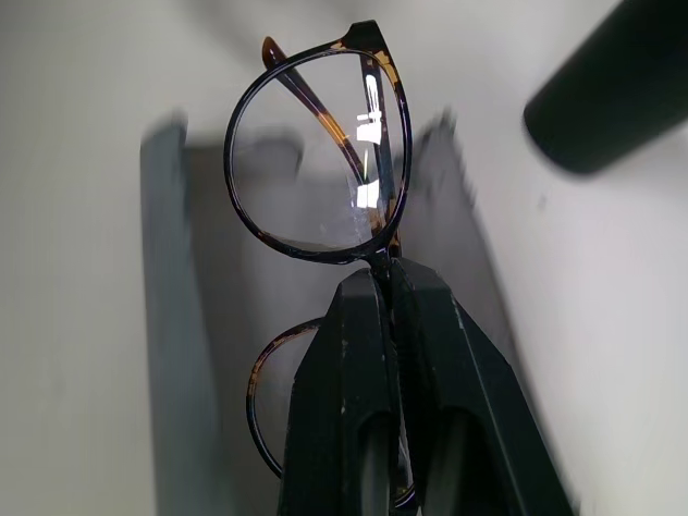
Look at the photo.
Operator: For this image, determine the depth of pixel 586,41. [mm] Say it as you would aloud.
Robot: two hundred three millimetres
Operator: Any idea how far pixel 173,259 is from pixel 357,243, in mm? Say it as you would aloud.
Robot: sixty-four millimetres
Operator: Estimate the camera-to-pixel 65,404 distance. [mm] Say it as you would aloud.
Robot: one hundred eighteen millimetres
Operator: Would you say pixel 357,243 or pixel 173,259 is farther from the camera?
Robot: pixel 173,259
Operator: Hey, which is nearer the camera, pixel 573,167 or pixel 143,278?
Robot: pixel 143,278
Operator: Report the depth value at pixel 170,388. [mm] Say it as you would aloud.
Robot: one hundred twenty-three millimetres
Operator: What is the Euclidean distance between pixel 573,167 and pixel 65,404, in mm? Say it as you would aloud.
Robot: two hundred fifty-three millimetres
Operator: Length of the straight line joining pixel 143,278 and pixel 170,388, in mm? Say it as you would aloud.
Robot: thirty-six millimetres
